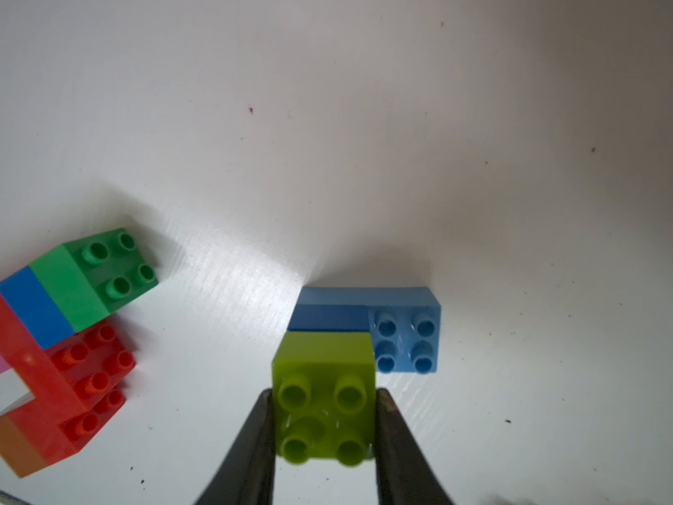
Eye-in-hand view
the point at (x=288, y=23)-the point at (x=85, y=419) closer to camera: the point at (x=288, y=23)
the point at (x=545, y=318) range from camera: 14.7cm
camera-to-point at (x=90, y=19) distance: 11.0cm
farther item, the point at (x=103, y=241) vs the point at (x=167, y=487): the point at (x=167, y=487)
